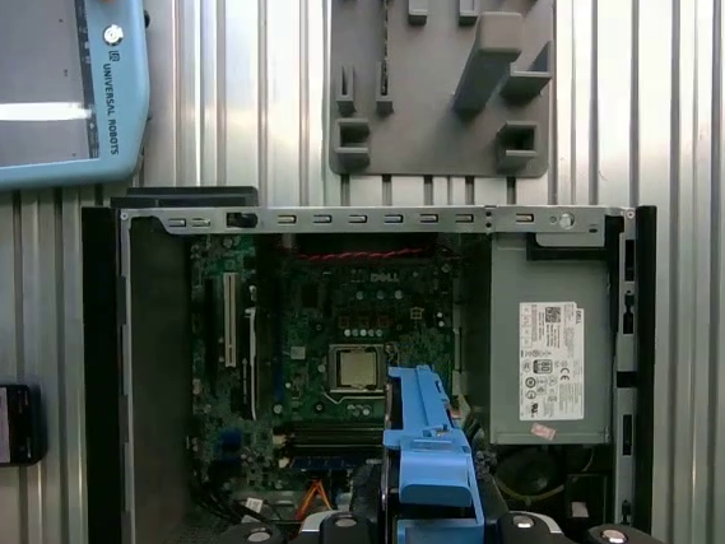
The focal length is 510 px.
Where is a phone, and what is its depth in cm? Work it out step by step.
Location: (15, 442)
Edge pixels: (15, 385), (15, 464)
Span in the image = 464 − 385 = 79 px
True span ≈ 7.5 cm
Distance from the camera = focal length × true span / span in the image = 510 × 7.5 / 79 = 48.4 cm
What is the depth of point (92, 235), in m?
0.31
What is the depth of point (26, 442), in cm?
47.3
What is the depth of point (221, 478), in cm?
46.3
